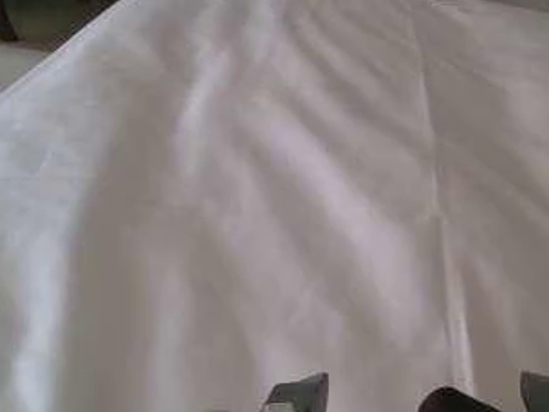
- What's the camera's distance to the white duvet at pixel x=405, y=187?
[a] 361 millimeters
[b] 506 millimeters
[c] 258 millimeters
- [b] 506 millimeters
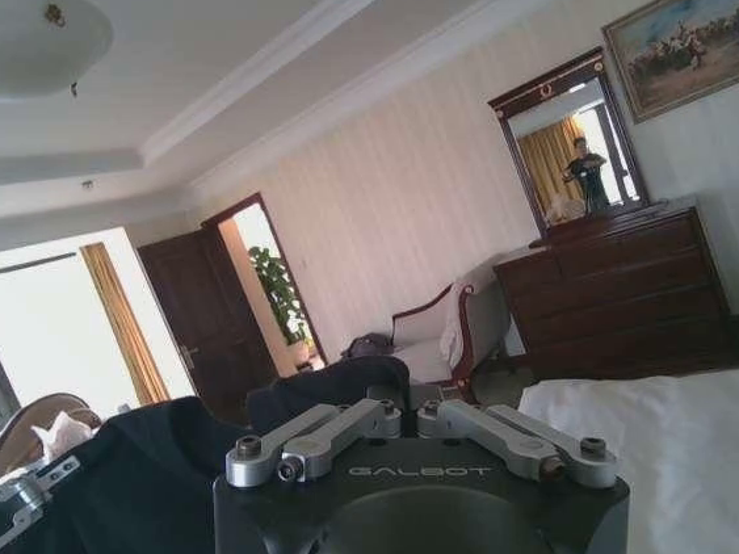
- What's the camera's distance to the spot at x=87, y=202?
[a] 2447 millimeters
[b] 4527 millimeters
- [b] 4527 millimeters
